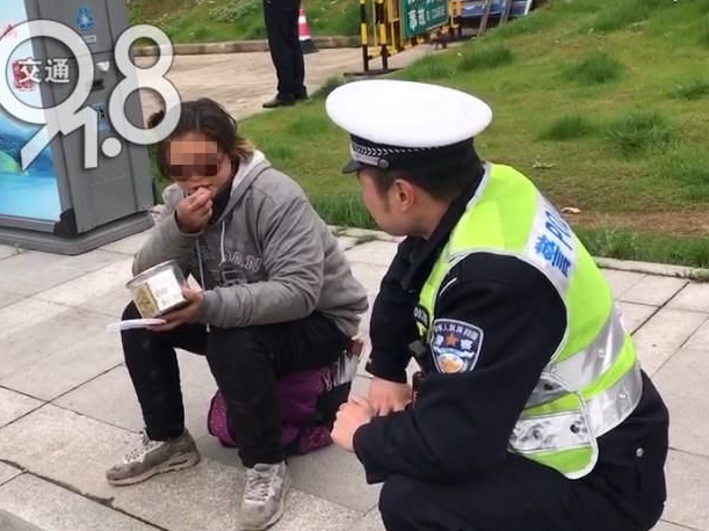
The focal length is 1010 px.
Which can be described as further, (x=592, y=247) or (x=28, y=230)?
(x=28, y=230)

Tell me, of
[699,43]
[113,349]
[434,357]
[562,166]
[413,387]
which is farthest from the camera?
[699,43]

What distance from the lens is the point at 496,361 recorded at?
1.64m

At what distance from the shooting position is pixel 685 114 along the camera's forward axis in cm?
693

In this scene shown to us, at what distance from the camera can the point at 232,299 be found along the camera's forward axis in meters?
2.55

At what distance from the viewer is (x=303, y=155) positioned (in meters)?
7.27

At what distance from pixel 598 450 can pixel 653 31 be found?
8772mm

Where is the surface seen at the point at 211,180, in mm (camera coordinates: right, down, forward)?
(-381, -228, 2707)

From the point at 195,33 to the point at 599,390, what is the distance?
1526 centimetres

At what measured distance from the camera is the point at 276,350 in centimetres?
271

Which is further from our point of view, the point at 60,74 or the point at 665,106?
the point at 665,106

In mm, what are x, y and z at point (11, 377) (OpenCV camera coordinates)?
(-1287, 420, 3798)

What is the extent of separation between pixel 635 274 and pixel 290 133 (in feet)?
13.7

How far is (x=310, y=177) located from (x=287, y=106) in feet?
9.81

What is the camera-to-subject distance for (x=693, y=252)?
4.43m

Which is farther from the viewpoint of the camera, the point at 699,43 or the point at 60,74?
the point at 699,43

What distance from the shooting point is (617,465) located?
5.99 ft

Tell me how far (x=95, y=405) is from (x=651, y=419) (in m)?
2.17

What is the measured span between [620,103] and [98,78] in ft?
13.3

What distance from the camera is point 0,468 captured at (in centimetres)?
310

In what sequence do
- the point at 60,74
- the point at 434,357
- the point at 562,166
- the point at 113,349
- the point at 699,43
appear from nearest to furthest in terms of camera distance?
the point at 434,357 → the point at 113,349 → the point at 60,74 → the point at 562,166 → the point at 699,43

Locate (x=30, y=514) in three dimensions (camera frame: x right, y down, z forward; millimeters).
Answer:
(-907, 697, 2839)

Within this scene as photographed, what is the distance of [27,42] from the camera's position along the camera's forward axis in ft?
16.5
